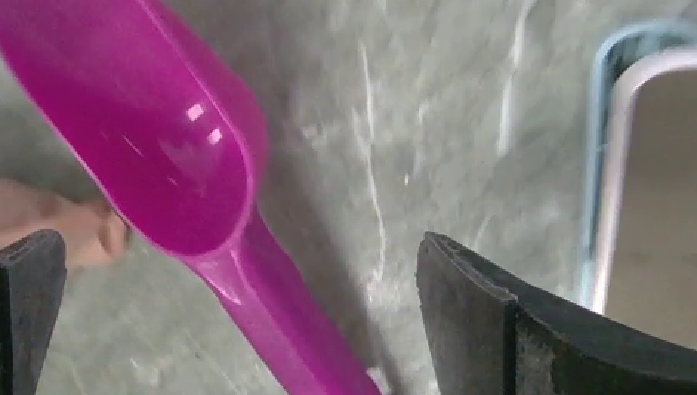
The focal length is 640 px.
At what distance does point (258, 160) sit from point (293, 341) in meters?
0.06

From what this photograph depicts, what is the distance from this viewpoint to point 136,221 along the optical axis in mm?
208

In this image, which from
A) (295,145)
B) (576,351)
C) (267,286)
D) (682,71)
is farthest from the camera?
(295,145)

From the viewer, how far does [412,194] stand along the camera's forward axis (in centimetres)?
22.8

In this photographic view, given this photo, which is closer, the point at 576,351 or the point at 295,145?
the point at 576,351

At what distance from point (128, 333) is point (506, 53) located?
0.19 meters

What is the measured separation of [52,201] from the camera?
23.4 centimetres

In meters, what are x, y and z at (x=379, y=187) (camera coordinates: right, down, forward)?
(0.010, -0.004, 0.229)

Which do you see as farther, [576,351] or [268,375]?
[268,375]

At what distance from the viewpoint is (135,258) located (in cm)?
25.7

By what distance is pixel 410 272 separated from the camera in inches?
9.39

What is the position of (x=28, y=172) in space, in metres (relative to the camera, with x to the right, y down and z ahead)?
(-0.133, -0.010, 0.252)

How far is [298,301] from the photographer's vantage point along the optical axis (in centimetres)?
21.9

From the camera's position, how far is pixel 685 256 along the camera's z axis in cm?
17.5

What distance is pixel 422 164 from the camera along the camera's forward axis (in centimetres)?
22.4

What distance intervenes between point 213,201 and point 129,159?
32 millimetres

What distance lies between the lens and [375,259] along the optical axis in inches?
9.42

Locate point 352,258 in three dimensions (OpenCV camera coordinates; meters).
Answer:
(0.001, 0.022, 0.240)

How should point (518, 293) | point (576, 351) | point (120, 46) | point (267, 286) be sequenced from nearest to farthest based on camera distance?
point (576, 351) → point (518, 293) → point (120, 46) → point (267, 286)

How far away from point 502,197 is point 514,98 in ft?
0.11

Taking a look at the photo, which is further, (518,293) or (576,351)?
(518,293)

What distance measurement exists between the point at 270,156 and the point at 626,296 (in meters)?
0.12

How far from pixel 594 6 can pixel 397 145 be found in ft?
0.24
